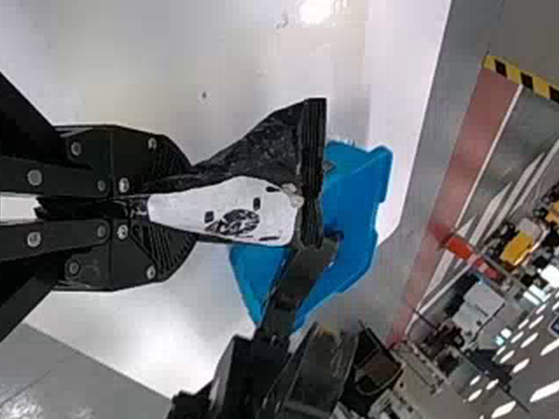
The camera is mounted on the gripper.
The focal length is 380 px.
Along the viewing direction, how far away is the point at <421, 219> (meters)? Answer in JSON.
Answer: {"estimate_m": 3.598}
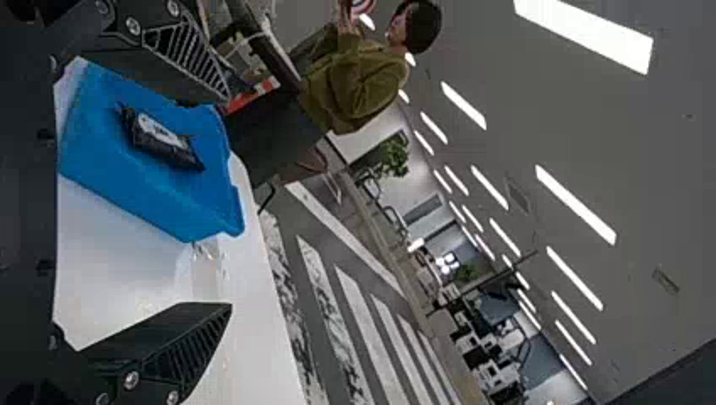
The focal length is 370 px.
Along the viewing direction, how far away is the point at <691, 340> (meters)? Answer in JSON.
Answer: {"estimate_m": 3.781}
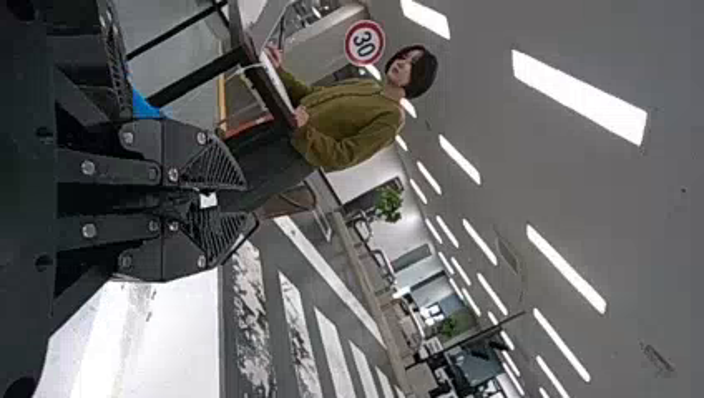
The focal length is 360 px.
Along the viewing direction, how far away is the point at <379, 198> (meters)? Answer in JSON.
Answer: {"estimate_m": 7.995}
